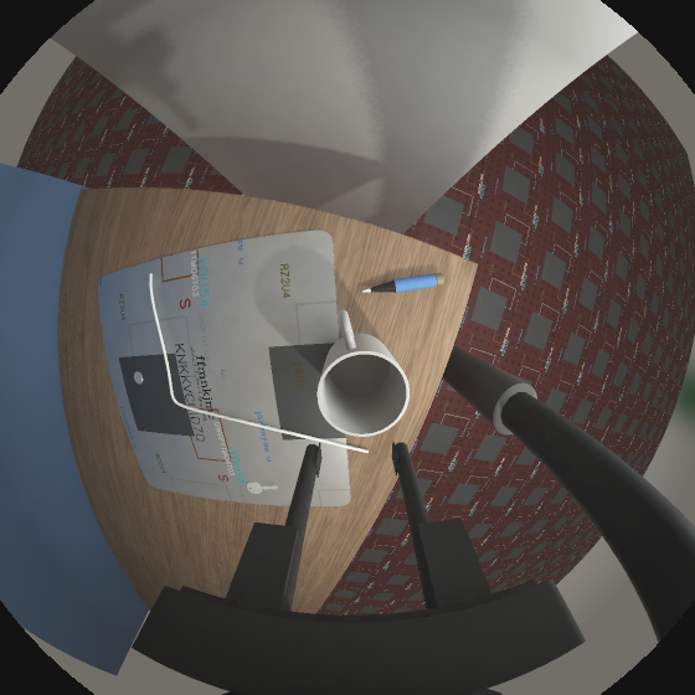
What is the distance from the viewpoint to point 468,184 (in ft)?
3.622

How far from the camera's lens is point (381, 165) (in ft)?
1.854

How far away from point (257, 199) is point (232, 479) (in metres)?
0.447

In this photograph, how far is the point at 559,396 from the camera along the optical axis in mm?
1347

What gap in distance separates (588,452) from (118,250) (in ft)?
2.308

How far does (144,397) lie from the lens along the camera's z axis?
1.203 feet

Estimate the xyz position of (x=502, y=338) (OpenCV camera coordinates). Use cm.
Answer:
(82.7, -5.0, 126.7)

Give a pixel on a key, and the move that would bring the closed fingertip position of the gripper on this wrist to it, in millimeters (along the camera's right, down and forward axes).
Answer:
(258,488), offset (-157, 180, 246)

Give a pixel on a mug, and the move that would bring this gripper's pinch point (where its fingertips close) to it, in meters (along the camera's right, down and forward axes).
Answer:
(361, 385), offset (0.014, -0.010, 0.208)

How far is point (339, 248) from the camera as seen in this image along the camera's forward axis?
328mm

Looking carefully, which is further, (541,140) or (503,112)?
(541,140)

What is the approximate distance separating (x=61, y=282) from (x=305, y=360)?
57.9cm

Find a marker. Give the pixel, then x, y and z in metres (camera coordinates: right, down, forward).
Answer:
[410, 283], at (0.078, -0.080, 0.320)

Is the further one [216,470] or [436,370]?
[216,470]

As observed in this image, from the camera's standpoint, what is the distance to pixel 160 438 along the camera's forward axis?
1.255ft

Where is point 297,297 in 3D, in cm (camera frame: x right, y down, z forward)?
(-6.5, -6.5, 33.7)

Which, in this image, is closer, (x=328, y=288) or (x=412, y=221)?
(x=328, y=288)

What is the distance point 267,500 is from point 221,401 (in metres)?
0.200

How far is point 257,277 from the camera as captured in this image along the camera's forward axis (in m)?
0.331

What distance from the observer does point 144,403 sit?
1.211 feet
